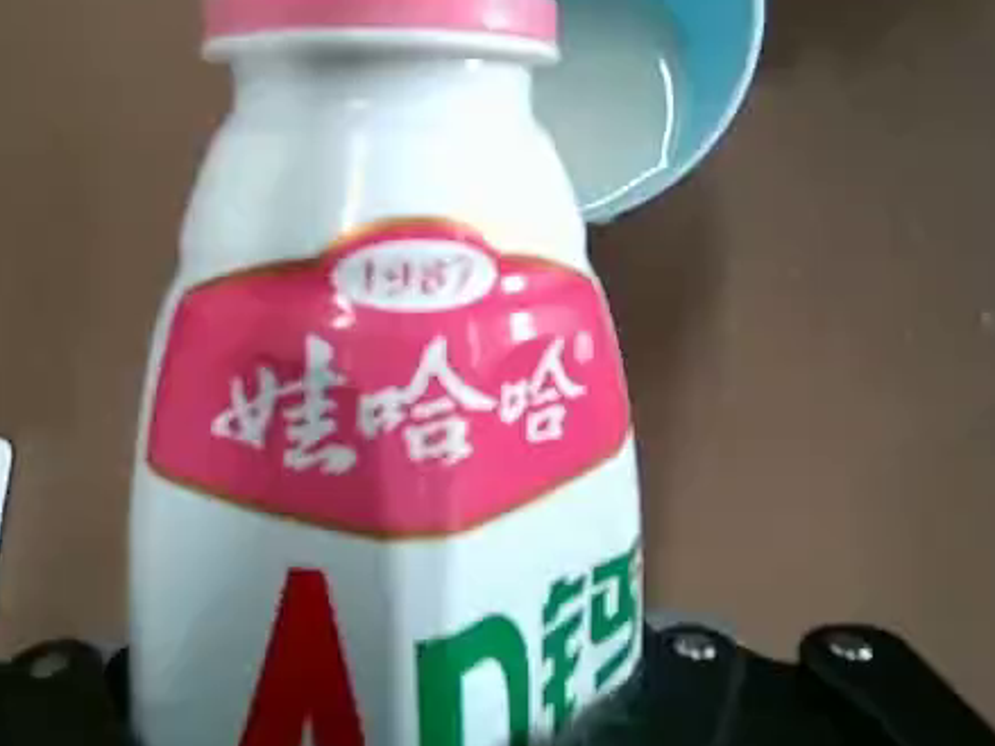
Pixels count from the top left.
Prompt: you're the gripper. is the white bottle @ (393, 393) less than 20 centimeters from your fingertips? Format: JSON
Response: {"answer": true}

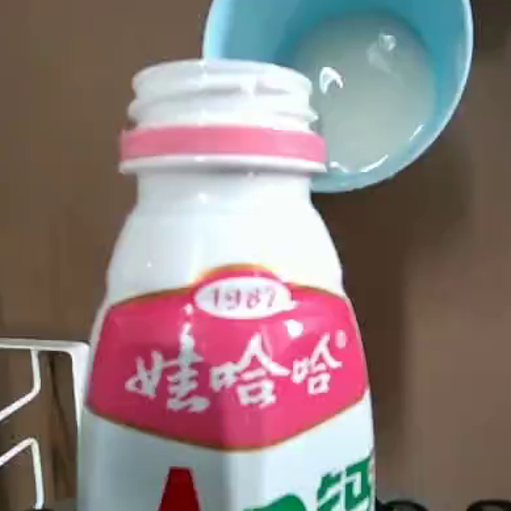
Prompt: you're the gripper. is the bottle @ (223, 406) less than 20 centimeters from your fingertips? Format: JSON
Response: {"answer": true}

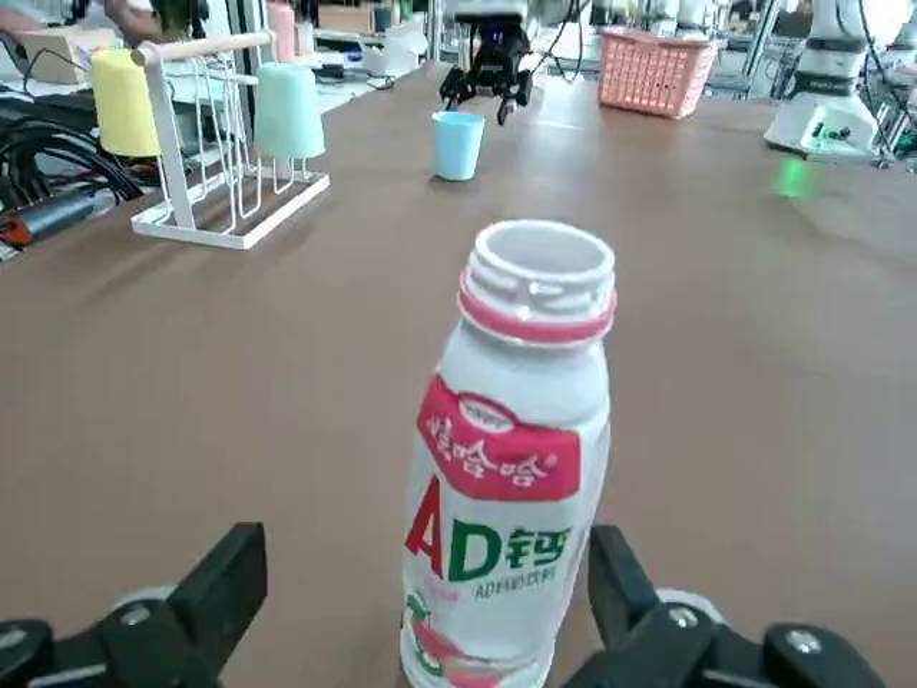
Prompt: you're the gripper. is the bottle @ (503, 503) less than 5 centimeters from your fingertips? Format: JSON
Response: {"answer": true}

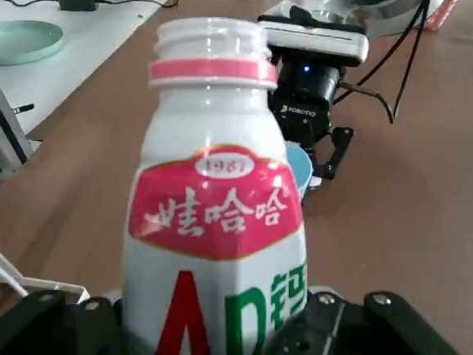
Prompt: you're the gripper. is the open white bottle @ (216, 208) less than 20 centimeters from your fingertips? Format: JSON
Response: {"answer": true}

